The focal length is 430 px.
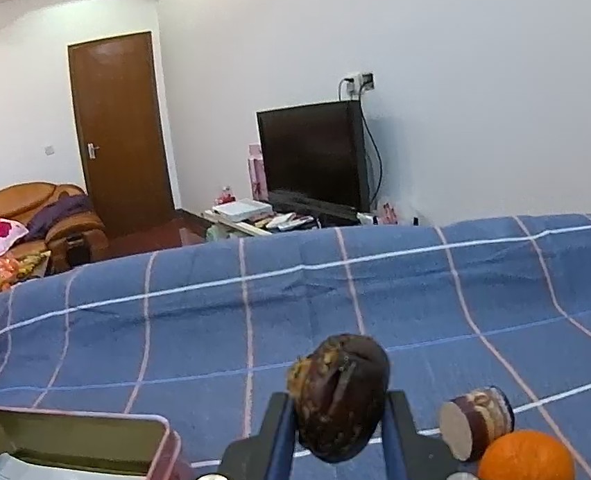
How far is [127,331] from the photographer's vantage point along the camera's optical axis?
34.6cm

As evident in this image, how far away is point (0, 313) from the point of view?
1.251 ft

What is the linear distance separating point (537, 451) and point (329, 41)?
189.2 centimetres

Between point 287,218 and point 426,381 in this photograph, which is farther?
point 287,218

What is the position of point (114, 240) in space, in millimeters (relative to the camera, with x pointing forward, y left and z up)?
(4006, 1819, 39)

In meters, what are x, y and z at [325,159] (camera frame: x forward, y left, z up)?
(1.739, -0.121, 0.334)

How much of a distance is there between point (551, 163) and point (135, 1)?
14.070ft

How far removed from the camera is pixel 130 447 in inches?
7.64

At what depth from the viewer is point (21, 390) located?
0.978 feet

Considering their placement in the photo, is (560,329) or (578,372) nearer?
(578,372)

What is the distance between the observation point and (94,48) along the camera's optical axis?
3623 millimetres

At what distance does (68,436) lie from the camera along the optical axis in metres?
0.200

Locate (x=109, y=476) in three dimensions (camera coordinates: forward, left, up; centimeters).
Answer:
(19.9, 11.1, -13.1)

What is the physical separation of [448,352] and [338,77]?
1690mm

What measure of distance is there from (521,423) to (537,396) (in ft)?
0.096

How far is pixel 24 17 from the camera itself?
314.0cm

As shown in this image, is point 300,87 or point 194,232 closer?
point 300,87

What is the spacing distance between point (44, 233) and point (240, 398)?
3.287 m

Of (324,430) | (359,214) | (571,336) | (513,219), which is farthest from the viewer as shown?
(359,214)

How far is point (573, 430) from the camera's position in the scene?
0.185 metres

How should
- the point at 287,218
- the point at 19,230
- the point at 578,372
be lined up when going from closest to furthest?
the point at 578,372 < the point at 287,218 < the point at 19,230

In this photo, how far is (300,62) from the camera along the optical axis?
1987mm

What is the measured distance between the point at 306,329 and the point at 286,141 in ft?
5.653
